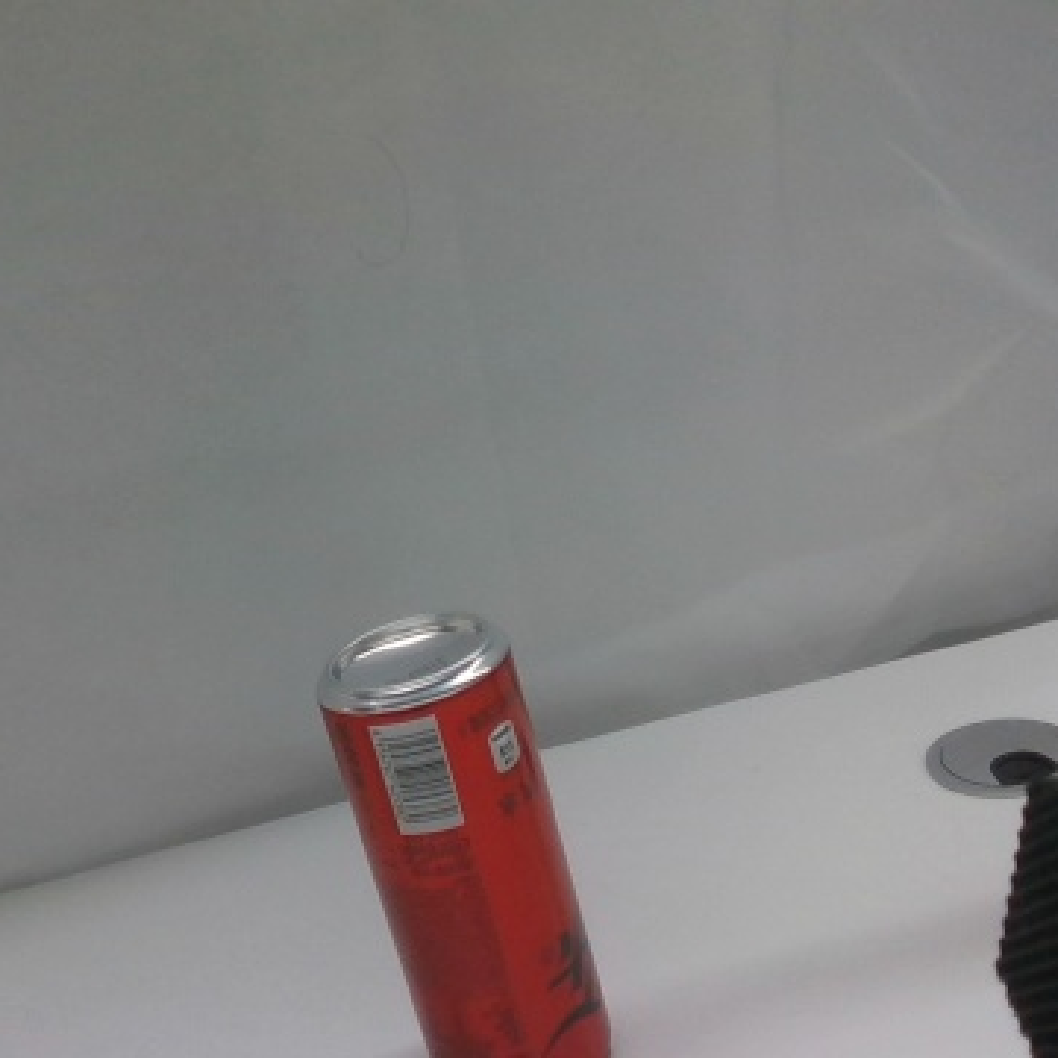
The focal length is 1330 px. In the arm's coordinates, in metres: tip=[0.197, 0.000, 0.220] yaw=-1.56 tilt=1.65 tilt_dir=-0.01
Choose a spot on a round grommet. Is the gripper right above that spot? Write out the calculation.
Round grommet: at (1009, 756)
Spot straight below the gripper: below the image
Offset right in the image ≈ 0.170 m
Offset up in the image ≈ 0.353 m
Image right, in the arm's axes = (cos(yaw), sin(yaw)) = (cos(-1.56), sin(-1.56)) = (0.011, -1.000)
Image up, in the arm's axes = (-sin(yaw), cos(yaw)) = (1.000, 0.011)
Move = offset right × image right + offset up × image up = 0.170 × (0.011, -1.000) + 0.353 × (1.000, 0.011) = (0.355, -0.166) m
New position = tip + move = (0.197, 0.000) + (0.355, -0.166) = (0.552, -0.166) m
Length of the move = √(0.355² + (-0.166)²) = 0.392 m
Lined up (within 0.02 m)? 0.392 ≥ 0.02, so no
